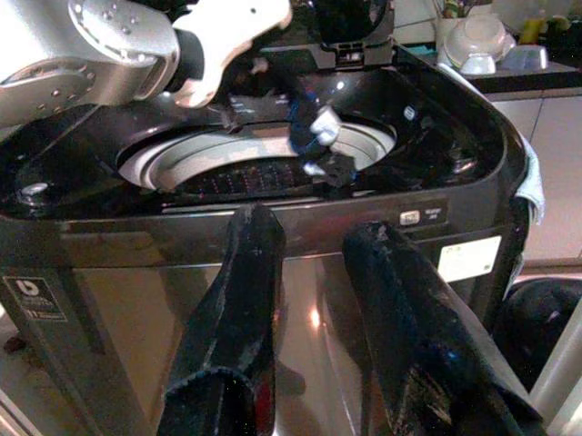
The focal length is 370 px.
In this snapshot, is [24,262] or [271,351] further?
[24,262]

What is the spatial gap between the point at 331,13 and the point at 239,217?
23.69 inches

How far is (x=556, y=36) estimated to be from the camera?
1115mm

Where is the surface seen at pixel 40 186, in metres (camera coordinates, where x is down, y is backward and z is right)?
(-0.029, -0.395, -0.265)

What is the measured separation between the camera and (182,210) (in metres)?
0.340

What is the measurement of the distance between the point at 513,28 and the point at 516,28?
0.012 metres

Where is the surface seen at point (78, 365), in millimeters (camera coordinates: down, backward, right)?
(185, -448, -254)

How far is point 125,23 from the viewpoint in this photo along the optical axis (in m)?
0.208

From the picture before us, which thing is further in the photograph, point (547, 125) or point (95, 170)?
point (547, 125)

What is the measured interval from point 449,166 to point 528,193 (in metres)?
0.071

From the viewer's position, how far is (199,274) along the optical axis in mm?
368

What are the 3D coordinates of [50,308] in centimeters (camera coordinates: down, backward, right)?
(10.3, -40.0, -25.7)

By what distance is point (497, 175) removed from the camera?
1.064ft

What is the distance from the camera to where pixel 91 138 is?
1.771 feet

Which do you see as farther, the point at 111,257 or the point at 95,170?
the point at 95,170

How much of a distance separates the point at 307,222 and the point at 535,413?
10.94 inches

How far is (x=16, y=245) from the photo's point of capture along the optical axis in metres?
0.358

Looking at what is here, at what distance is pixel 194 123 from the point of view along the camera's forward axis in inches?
27.76

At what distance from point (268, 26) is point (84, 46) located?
11.8 cm

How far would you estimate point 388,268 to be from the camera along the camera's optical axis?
0.075 metres

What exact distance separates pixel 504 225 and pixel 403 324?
0.327 m

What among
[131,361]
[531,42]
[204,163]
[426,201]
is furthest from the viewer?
[531,42]

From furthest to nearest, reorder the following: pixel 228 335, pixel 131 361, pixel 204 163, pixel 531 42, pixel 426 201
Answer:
pixel 531 42
pixel 204 163
pixel 131 361
pixel 426 201
pixel 228 335
